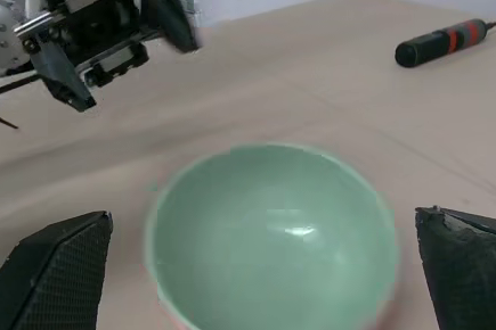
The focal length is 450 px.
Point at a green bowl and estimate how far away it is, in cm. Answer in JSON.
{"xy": [271, 255], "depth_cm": 29.5}
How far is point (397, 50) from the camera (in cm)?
55.8
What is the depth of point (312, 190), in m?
0.299
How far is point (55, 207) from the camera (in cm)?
39.1
